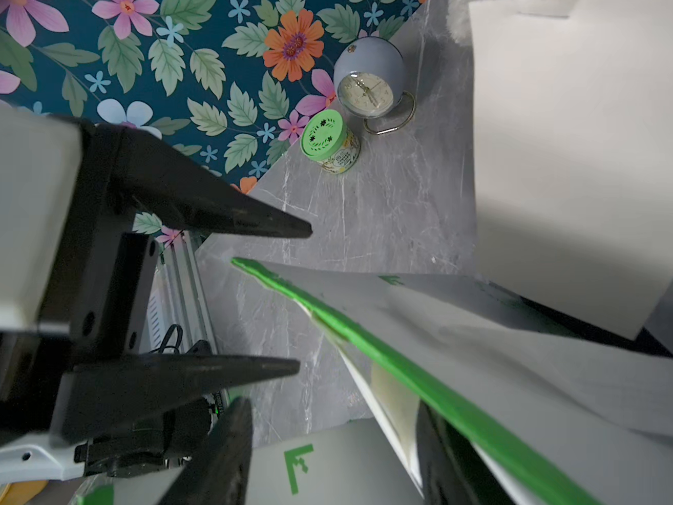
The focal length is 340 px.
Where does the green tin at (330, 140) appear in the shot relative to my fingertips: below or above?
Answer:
above
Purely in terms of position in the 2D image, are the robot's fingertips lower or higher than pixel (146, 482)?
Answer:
higher
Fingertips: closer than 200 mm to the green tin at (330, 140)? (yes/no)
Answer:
no
